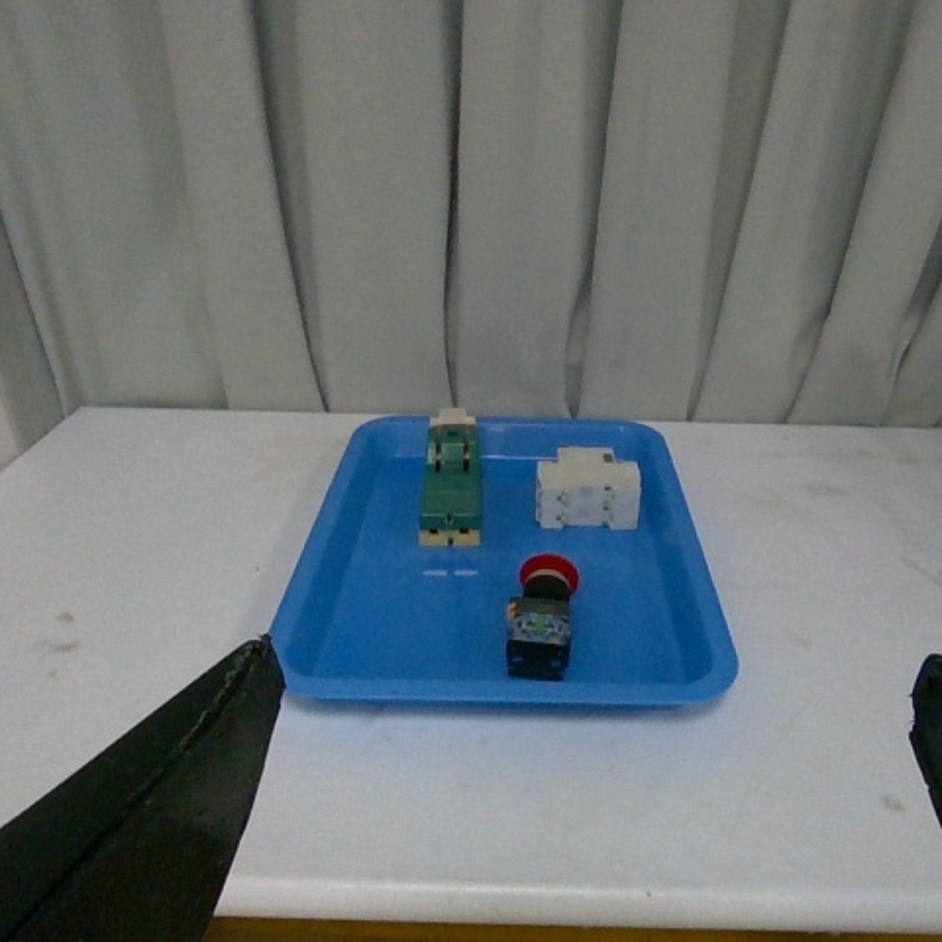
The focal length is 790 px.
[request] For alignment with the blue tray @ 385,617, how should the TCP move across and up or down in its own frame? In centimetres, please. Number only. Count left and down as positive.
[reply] (9.0, 25.6)
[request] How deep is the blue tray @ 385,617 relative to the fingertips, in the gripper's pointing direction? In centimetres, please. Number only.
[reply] 31.4
